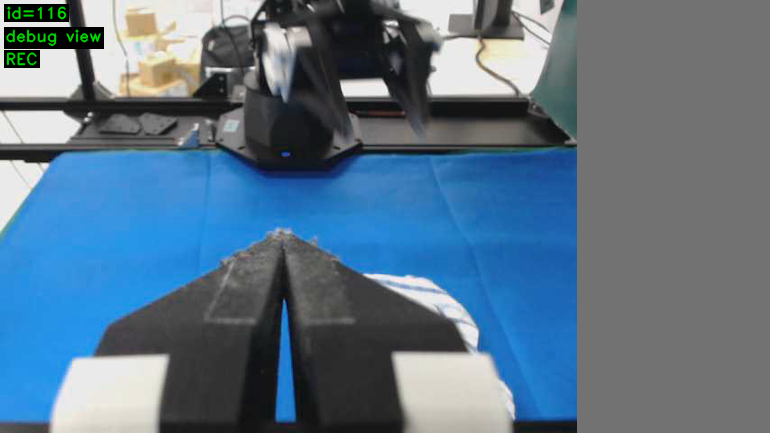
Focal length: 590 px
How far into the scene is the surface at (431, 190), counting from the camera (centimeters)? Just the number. 70.6
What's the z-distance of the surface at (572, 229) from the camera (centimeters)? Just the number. 63.6
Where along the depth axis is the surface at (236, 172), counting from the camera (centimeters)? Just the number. 74.5
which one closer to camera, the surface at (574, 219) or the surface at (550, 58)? surface at (574, 219)
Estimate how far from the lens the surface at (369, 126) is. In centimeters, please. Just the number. 86.9
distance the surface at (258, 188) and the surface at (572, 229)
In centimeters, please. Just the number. 35.8
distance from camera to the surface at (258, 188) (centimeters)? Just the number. 71.3
